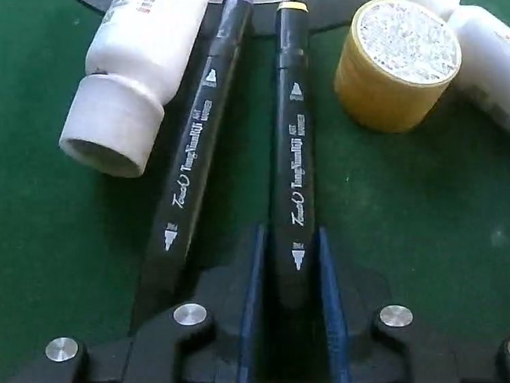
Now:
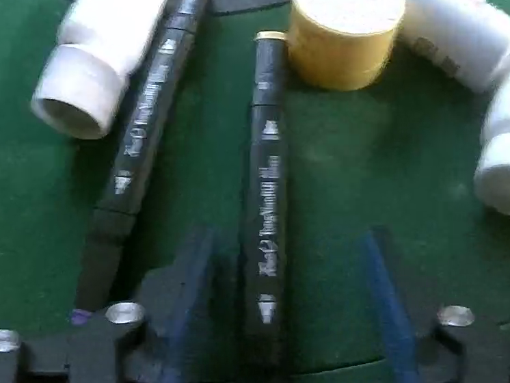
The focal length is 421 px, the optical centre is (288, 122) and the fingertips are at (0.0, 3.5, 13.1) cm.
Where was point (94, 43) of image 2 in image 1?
[129, 73]
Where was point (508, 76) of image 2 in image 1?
out of view
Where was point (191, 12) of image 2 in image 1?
[231, 37]
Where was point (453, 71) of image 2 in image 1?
[501, 119]
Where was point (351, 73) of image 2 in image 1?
[405, 118]
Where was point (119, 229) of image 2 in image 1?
[165, 284]
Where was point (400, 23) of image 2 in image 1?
[458, 71]
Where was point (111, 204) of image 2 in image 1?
[158, 260]
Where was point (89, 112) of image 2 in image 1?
[126, 154]
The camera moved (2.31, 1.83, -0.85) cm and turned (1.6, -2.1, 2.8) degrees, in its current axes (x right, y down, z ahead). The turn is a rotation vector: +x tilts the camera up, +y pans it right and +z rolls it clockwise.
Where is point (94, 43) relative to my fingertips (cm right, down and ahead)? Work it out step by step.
In image 1: (129, 73)
Lens distortion: too large to triangulate
Estimated depth: about 13.3 cm
Right of the camera: about -6.7 cm
Down from the camera: about -2.7 cm
Offset = (right, down, depth) - fingertips = (-6.7, -2.7, 13.3) - (0.0, 3.5, 13.1) = (-6.7, -6.2, 0.2) cm
Would the fingertips close on that exact spot? no
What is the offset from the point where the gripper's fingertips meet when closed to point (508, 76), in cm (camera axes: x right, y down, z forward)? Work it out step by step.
In image 1: out of view, so can't triangulate
Estimated depth: about 14.1 cm
Right of the camera: about 8.2 cm
Down from the camera: about -1.7 cm
Offset = (right, down, depth) - fingertips = (8.2, -1.7, 14.1) - (0.0, 3.5, 13.1) = (8.2, -5.2, 1.0) cm
Would the fingertips close on that exact spot? no
